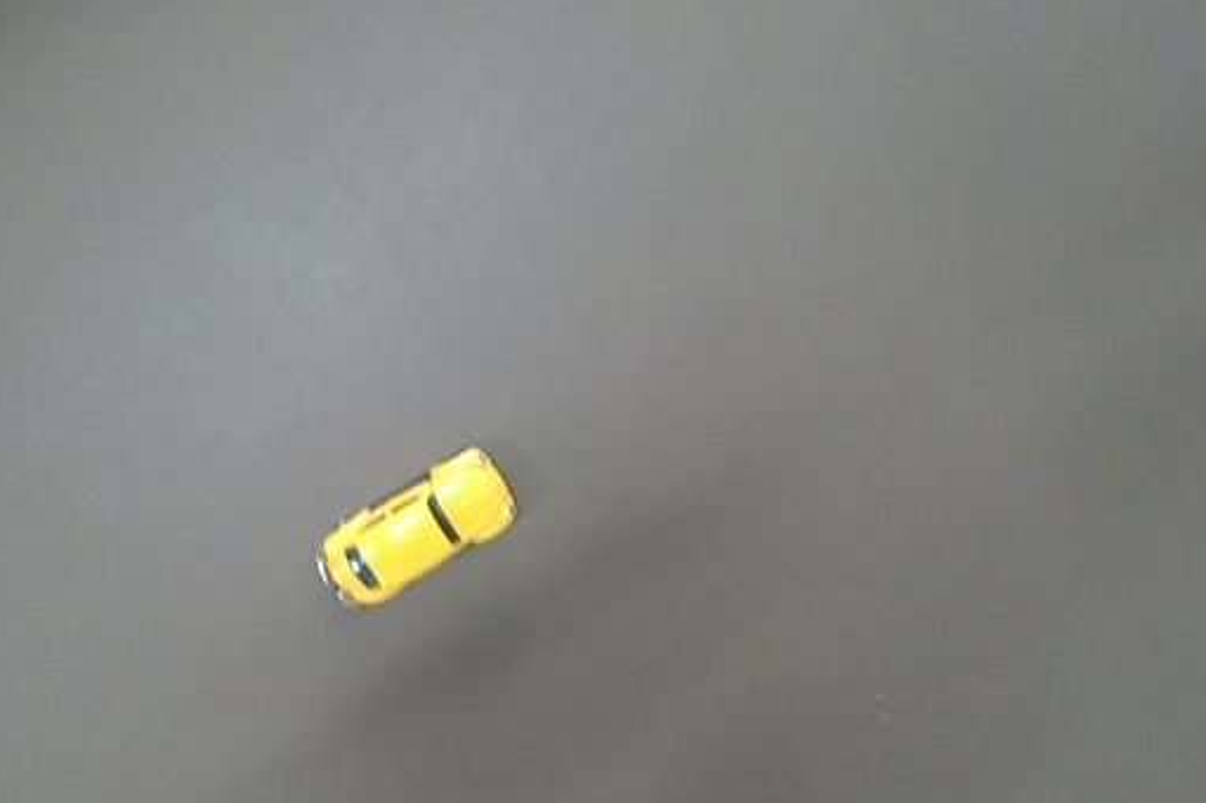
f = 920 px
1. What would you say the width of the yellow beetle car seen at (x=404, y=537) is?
1.8 inches or so.
